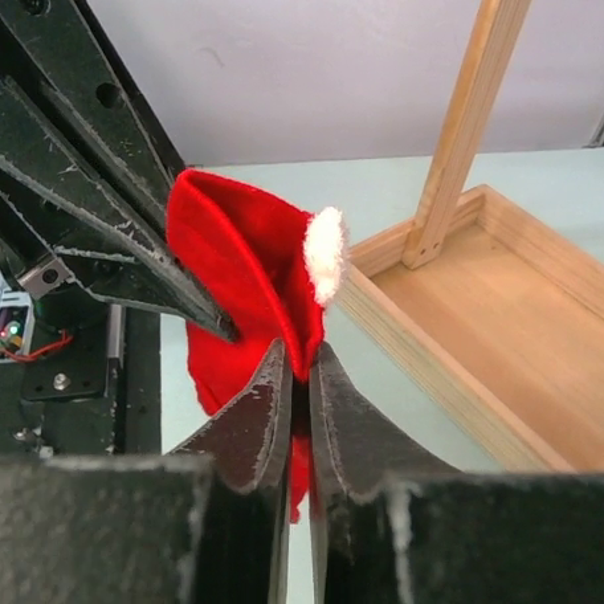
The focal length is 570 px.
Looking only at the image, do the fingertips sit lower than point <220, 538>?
No
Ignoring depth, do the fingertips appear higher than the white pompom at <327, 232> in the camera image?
No
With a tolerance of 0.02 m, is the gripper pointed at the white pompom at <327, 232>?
No
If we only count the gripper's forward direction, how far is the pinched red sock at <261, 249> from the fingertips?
1.8 cm
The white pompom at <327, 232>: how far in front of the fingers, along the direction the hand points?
1.4 cm
